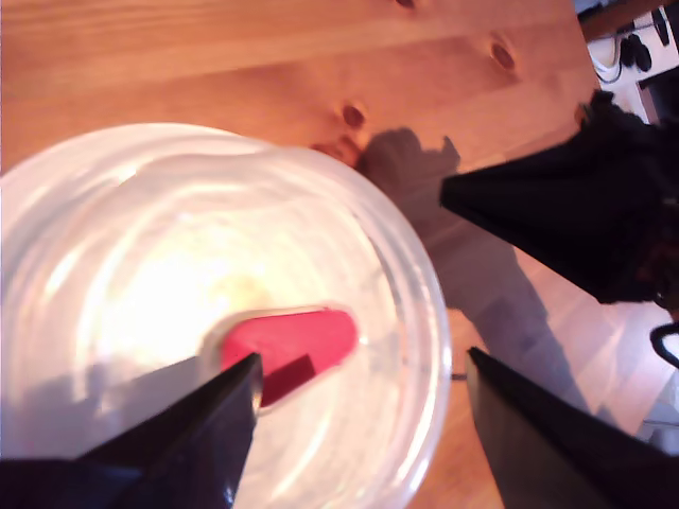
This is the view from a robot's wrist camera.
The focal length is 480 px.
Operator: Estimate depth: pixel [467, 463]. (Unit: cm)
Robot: 30.4 cm
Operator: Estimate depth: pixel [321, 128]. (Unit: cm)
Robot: 27.4 cm
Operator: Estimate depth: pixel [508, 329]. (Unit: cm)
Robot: 34.9 cm
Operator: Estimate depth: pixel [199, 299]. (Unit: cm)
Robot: 19.8 cm
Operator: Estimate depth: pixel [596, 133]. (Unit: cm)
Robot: 21.7 cm
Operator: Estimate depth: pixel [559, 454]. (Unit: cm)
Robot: 8.4 cm
